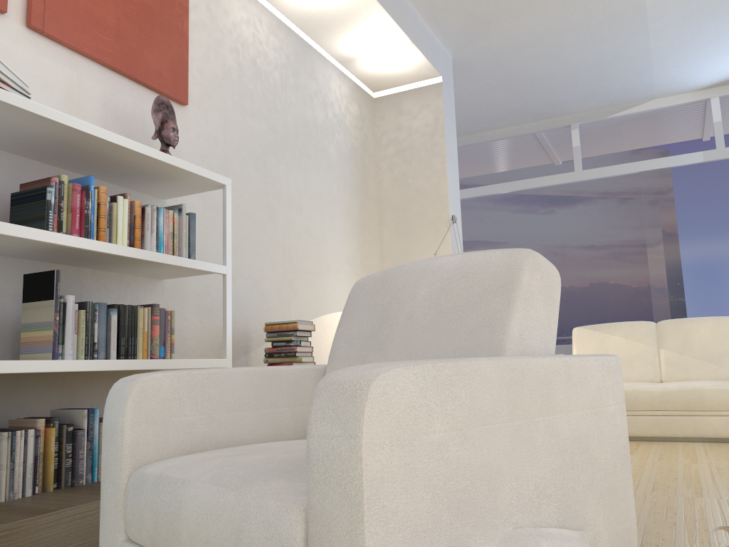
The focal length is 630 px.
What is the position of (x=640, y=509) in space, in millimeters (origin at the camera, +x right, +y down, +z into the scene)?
(1042, 892, 2386)

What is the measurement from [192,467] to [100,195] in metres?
1.67

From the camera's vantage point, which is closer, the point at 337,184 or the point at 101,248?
the point at 101,248

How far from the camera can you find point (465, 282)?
1.56 m

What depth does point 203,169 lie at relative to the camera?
122 inches

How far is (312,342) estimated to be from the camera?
186 inches

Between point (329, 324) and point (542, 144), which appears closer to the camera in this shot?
point (329, 324)

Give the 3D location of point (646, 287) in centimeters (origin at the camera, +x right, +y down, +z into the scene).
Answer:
(604, 30, 1351)

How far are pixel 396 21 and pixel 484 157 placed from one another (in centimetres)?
440

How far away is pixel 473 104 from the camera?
24.4 feet

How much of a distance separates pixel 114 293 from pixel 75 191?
2.48ft

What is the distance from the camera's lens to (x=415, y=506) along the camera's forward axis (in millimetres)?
914

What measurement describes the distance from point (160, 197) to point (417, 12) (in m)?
3.15

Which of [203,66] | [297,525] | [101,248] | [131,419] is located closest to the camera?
[297,525]

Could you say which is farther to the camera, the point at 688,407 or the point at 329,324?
the point at 329,324

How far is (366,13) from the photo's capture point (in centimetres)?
482

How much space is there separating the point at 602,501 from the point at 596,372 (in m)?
0.26

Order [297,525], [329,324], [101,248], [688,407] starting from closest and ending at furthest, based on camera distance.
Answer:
1. [297,525]
2. [101,248]
3. [688,407]
4. [329,324]

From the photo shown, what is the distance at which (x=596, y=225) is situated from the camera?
1345 centimetres

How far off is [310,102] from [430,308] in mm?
3805

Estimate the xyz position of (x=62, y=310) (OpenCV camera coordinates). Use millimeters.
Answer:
(-1140, 138, 2382)

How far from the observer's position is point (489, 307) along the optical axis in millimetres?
1471

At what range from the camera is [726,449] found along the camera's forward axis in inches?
151
